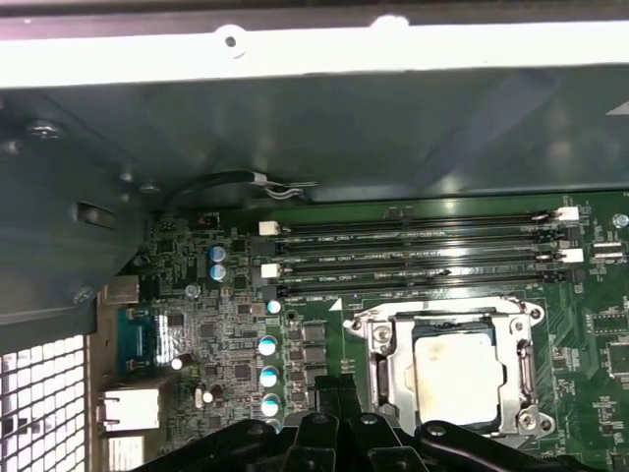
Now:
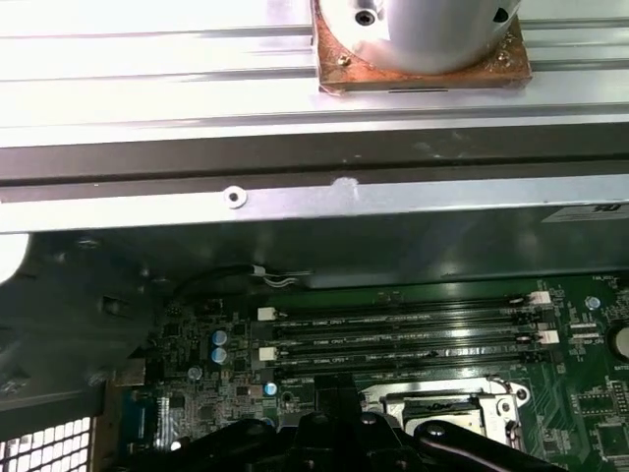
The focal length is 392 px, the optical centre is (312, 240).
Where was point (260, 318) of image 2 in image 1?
[262, 232]
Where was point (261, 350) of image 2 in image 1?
[263, 267]
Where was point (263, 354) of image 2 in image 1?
[266, 271]
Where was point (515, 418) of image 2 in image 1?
[527, 337]
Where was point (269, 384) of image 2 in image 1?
[272, 302]
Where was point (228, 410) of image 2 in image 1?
[229, 328]
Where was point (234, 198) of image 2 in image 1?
[231, 44]
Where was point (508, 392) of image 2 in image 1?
[522, 312]
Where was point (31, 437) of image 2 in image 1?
[16, 355]
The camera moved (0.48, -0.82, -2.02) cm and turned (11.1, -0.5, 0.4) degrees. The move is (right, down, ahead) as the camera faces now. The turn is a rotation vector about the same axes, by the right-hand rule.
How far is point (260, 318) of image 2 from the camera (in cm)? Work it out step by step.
In image 1: (262, 232)
Lens distortion: small
Corrected for the turn = (262, 232) rotated by (-11.1, 0.5, -0.4) degrees = (265, 309)
Parallax in y = 309 - 318 = -9 px, too small to triangulate
Depth ≈ 20.1 cm
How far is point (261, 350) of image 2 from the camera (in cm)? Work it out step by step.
In image 1: (263, 267)
Lens distortion: small
Corrected for the turn = (263, 267) rotated by (-11.1, 0.5, -0.4) degrees = (265, 346)
Parallax in x = 265 - 261 = 4 px, too small to triangulate
Depth ≈ 19.7 cm
